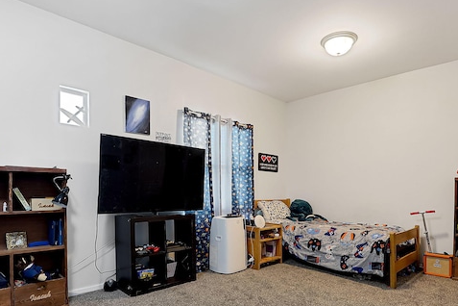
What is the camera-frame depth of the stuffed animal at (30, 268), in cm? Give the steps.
Edges: (21, 255), (42, 281)
Physical size across the line of sight ≈ 26.8 cm
Size in the image = √((42 - 21)² + (281 - 255)²) = 33 px
Focal length ≈ 290 px
Distance from the camera = focal length × physical size / size in the image = 290 × 26.8 / 33 = 235.5 cm
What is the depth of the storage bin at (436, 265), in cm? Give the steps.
Edges: (423, 265), (452, 265)
Physical size across the line of sight ≈ 34.1 cm
Size in the image = 452 - 423 = 29 px
Distance from the camera = focal length × physical size / size in the image = 290 × 34.1 / 29 = 341.0 cm
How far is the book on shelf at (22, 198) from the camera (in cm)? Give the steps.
Edges: (14, 187), (28, 211)
Physical size across the line of sight ≈ 21.5 cm
Size in the image = √((28 - 14)² + (211 - 187)²) = 28 px
Distance from the camera = focal length × physical size / size in the image = 290 × 21.5 / 28 = 222.7 cm
